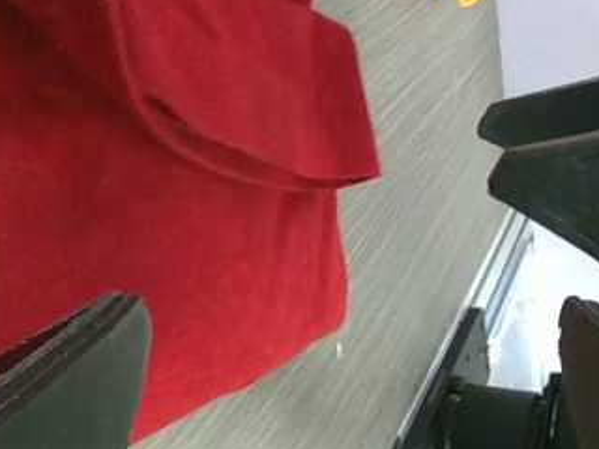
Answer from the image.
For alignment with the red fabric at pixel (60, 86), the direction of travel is left.
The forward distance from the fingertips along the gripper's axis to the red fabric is 5.5 cm.
